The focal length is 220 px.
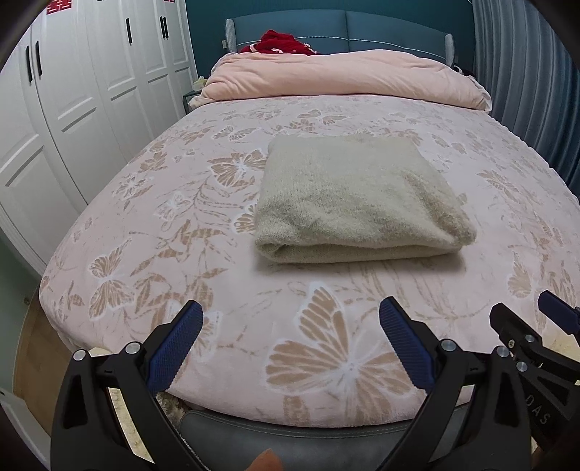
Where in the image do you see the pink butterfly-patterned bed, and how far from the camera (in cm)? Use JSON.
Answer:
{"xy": [181, 217], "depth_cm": 30.5}

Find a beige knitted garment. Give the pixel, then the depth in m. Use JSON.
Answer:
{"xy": [358, 199], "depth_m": 0.210}

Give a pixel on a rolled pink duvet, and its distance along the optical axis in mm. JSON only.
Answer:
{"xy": [344, 76], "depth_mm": 776}

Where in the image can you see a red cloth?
[282,41]

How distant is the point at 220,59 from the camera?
106.4 cm

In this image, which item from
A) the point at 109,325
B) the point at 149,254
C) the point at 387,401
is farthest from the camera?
the point at 149,254

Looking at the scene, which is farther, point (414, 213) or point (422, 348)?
point (414, 213)

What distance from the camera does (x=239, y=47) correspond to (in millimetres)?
1274

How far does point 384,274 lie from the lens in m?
0.22

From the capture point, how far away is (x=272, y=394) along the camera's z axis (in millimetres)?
153

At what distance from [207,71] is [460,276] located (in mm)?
2316

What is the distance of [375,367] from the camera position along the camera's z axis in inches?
6.20

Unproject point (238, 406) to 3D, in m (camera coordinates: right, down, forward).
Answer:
(-0.044, 0.147, 0.148)

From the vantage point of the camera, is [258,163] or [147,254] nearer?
[147,254]

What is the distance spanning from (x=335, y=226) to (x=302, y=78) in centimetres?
87.5

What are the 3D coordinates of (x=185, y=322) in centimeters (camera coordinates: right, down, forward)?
(-4.8, 4.0, 8.9)

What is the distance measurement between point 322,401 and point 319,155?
10.55 inches

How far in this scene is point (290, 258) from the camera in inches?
8.82

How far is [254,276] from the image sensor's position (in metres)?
0.23

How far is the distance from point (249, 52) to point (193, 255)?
1.36 metres

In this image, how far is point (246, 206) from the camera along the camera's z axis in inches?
12.29
